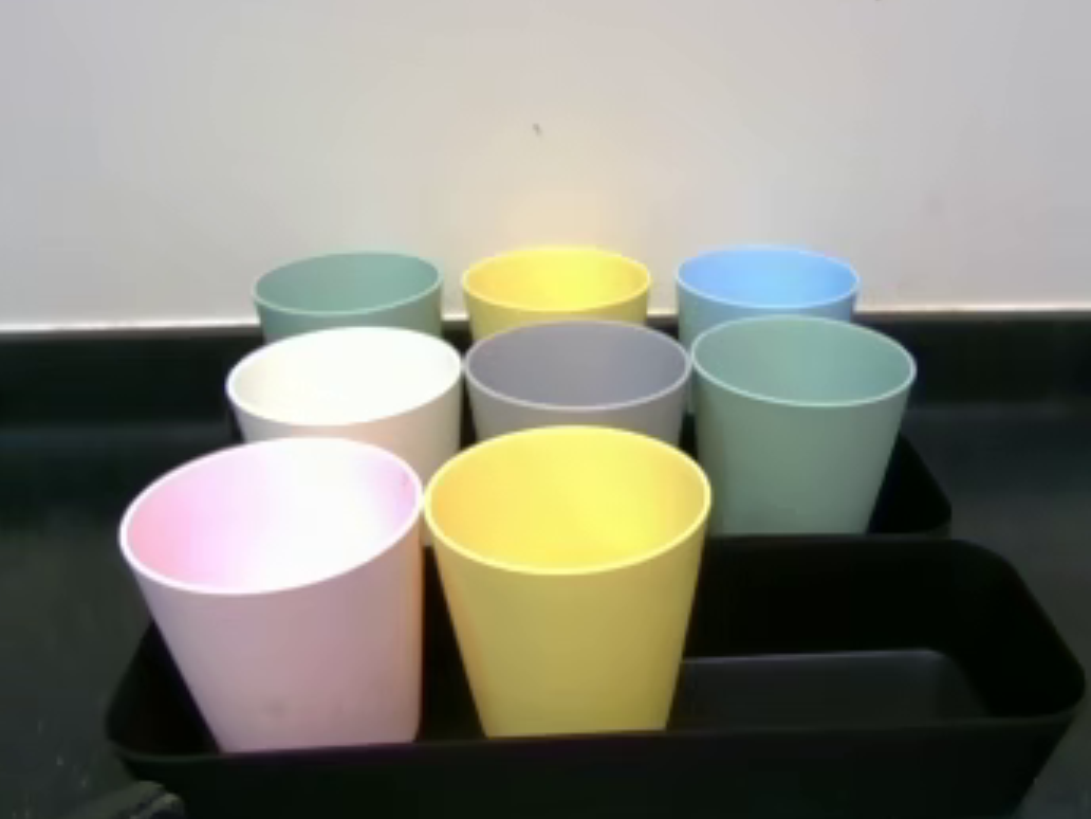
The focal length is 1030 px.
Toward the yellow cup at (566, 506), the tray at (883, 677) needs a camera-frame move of 104 millimetres left, 56 millimetres up and 32 millimetres back.
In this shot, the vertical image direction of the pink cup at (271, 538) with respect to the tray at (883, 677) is up.
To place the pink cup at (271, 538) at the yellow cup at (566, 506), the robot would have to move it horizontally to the right in the image.
